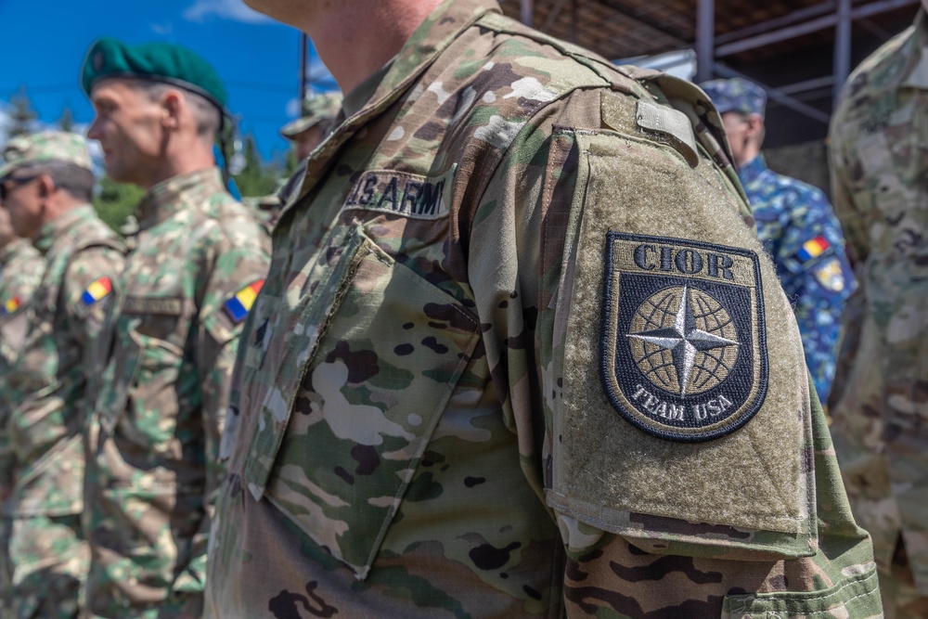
Q1. What's the distance to the uniform chest pocket @ (365,406) from the camera position?
A: 0.31m B: 0.56m
A1. B

Q2. Between the surface at (687,423) and the surface at (341,167), which is nearer the lens?
A: the surface at (687,423) B: the surface at (341,167)
A2. A

Q3. how much further is the surface at (462,35) than the surface at (665,388) from the cam
A: 0.04m B: 0.07m C: 0.12m D: 0.02m
A3. C

Q4. What's the range from the camera to the velcro patch backing @ (680,466)?
A: 0.12m B: 0.24m C: 0.49m
A4. C

Q5. Depth to the cior shoulder patch @ (683,336), please.
A: 0.50m B: 0.70m C: 0.98m
A5. A

